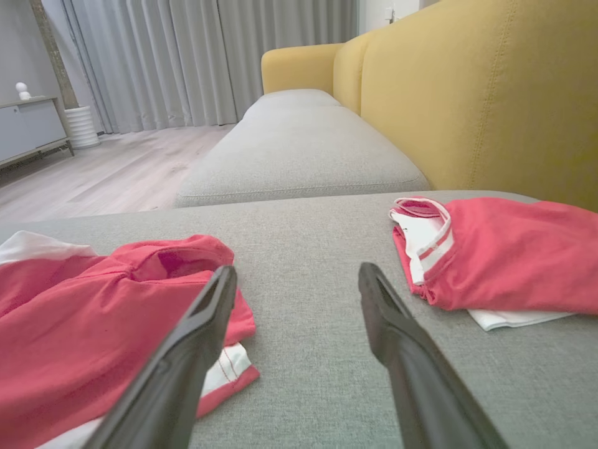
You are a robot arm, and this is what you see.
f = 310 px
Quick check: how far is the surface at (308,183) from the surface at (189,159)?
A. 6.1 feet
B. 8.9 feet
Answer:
A
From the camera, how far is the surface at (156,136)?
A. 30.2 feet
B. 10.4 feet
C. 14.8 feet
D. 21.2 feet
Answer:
B
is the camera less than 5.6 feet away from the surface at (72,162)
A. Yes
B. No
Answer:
B
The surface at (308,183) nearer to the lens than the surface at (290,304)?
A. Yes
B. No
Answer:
B
